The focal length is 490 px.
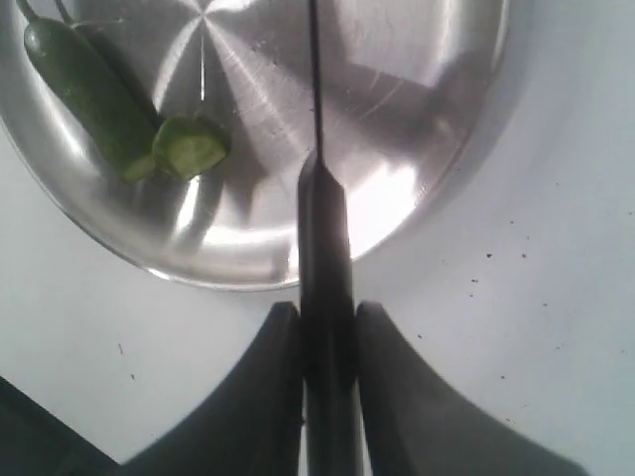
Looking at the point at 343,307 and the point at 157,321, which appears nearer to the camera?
the point at 343,307

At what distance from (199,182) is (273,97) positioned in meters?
0.060

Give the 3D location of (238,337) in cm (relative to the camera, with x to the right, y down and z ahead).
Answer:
(-4.2, 6.6, 26.6)

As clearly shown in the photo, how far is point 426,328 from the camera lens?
226mm

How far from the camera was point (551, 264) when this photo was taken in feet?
0.657

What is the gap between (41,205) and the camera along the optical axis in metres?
0.290

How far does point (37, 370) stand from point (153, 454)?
32.4 cm

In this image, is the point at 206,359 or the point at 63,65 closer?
the point at 63,65

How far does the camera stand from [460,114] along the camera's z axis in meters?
0.196

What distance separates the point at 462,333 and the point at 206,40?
0.177 metres

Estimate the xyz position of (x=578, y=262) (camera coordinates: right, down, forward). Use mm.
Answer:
(104, 18, 196)

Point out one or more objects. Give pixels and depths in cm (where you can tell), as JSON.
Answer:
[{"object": "vegetable", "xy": [85, 89], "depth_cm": 22.6}, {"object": "plate", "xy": [408, 89], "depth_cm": 20.0}, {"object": "knife", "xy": [325, 228]}]

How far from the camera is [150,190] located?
0.849ft

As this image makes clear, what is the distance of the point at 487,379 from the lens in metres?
0.223

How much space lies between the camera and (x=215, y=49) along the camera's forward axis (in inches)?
8.83

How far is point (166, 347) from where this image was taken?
28.6 cm

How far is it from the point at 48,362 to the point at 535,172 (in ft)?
1.037

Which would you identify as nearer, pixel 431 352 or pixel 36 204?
pixel 431 352
